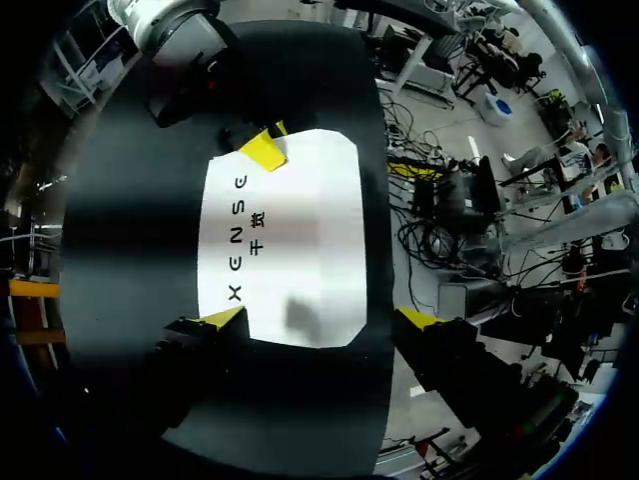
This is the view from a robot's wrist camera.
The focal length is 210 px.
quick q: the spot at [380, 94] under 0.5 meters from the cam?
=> Nope
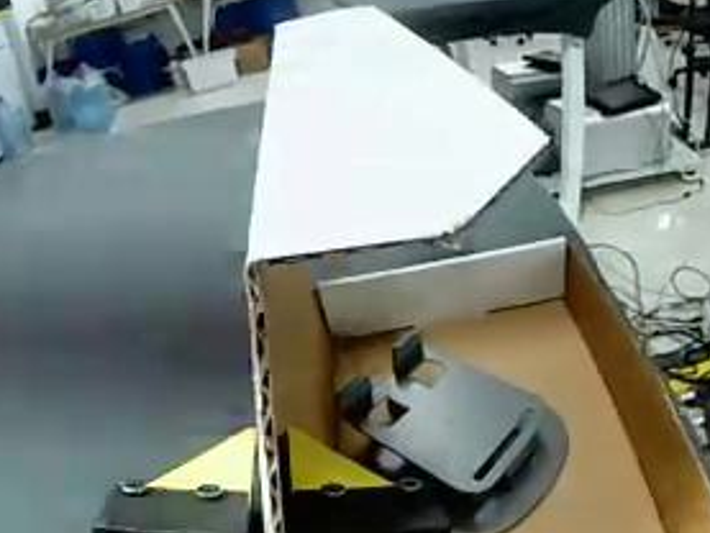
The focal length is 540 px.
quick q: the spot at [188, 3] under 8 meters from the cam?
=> Yep
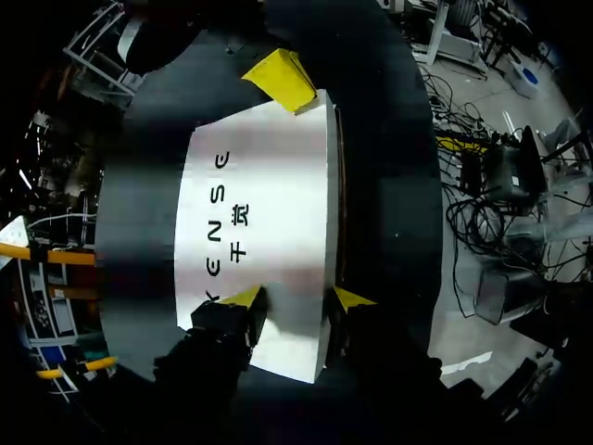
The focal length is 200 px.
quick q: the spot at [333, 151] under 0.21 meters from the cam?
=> Yep
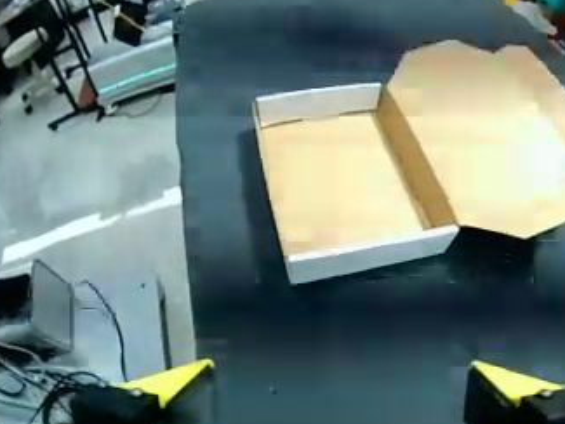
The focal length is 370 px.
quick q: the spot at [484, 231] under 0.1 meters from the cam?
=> Nope
